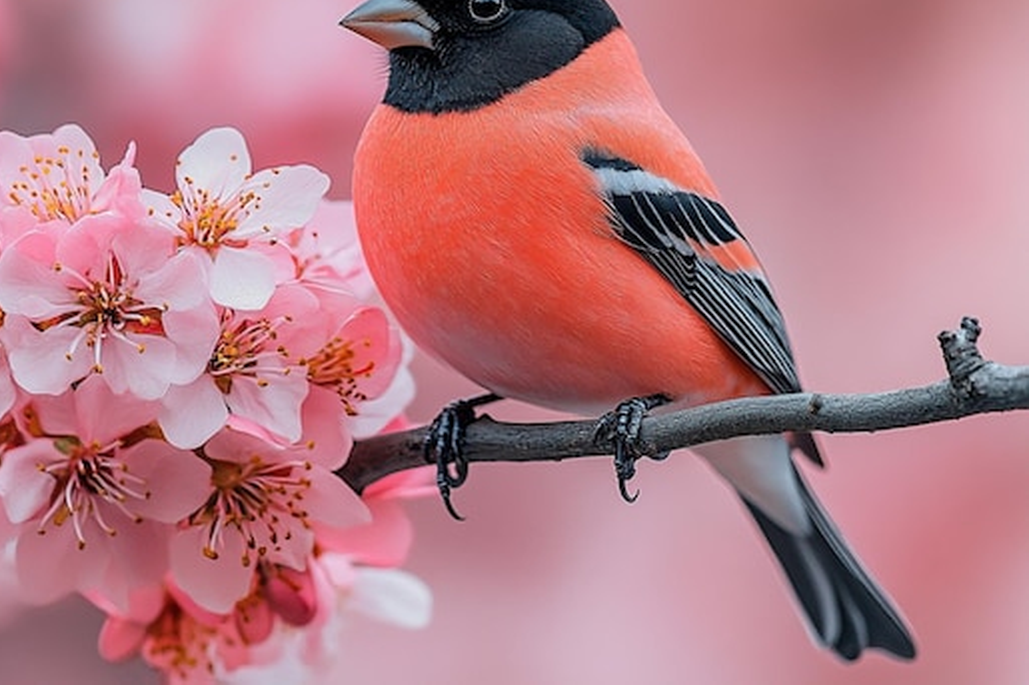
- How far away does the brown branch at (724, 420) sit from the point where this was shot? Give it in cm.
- 34.8 centimeters or so.
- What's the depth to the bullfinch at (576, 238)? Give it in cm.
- It's roughly 42.4 centimeters from the lens.
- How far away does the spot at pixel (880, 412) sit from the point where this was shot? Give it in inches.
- 13.0 inches or so.
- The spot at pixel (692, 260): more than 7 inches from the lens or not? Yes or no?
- yes
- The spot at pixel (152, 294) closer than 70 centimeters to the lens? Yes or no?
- yes
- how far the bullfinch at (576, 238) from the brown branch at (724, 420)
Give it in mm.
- It comes to 82 millimeters.
